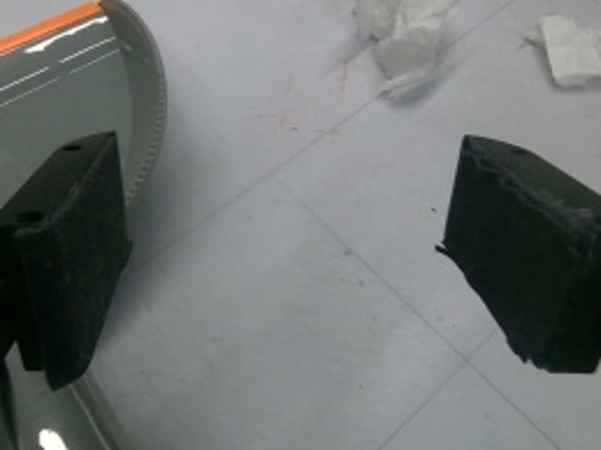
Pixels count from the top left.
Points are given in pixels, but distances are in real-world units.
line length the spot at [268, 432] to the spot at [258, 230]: 6.8 cm.
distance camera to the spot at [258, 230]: 18.1 cm.
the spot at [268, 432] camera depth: 14.9 cm.
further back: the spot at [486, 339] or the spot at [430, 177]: The spot at [430, 177].
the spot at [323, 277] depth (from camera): 17.3 cm.
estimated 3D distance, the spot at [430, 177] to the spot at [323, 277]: 5.8 cm.
